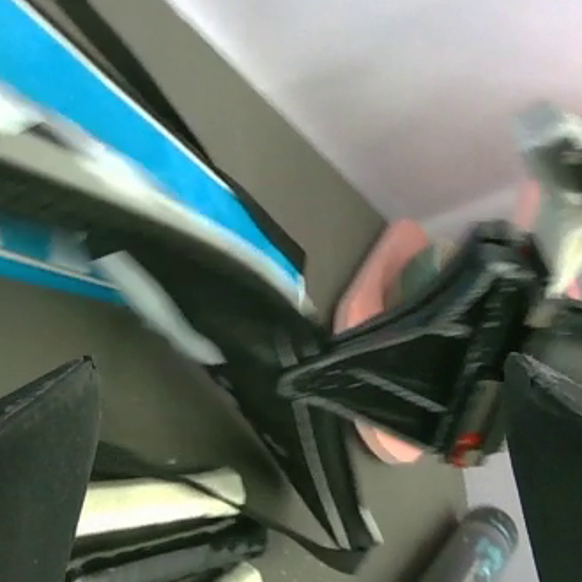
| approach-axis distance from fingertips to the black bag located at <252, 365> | 11.5 cm |
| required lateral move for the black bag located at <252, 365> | left |
